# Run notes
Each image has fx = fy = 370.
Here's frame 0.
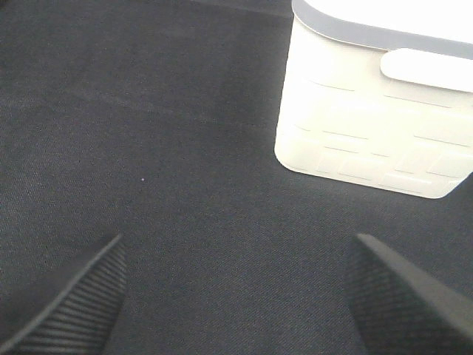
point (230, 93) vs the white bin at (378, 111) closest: the white bin at (378, 111)
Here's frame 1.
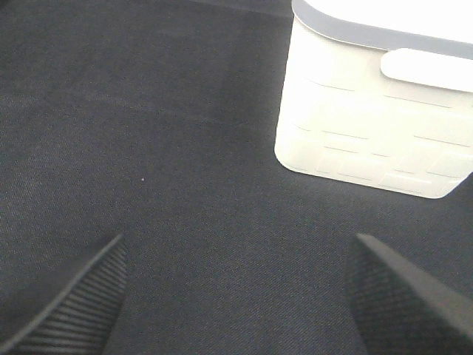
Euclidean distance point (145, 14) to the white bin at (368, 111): 19 inches
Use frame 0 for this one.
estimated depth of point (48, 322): 3 inches
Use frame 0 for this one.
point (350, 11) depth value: 11 inches
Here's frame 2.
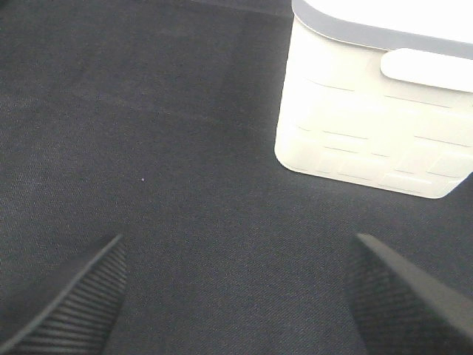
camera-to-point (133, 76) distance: 21 inches
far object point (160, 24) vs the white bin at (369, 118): point (160, 24)
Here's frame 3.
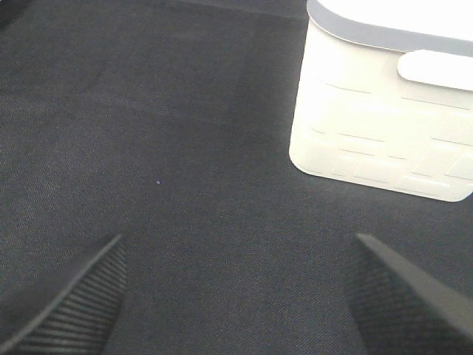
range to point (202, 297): 14 inches
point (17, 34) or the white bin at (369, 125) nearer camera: the white bin at (369, 125)
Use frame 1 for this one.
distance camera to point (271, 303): 14 inches
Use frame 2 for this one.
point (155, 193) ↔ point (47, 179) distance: 5 inches
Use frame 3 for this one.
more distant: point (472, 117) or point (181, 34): point (181, 34)
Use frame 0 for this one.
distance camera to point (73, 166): 17 inches
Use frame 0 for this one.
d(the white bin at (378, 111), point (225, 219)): 7 inches
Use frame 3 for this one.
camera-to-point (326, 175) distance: 17 inches
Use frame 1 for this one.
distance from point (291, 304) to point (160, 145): 10 inches
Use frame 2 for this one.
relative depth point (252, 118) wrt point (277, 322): 7 inches
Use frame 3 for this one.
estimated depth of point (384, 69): 12 inches
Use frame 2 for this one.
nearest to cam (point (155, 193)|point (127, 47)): point (155, 193)
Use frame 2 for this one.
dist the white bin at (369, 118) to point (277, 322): 8 inches
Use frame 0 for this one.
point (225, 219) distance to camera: 16 inches
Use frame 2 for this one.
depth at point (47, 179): 17 inches
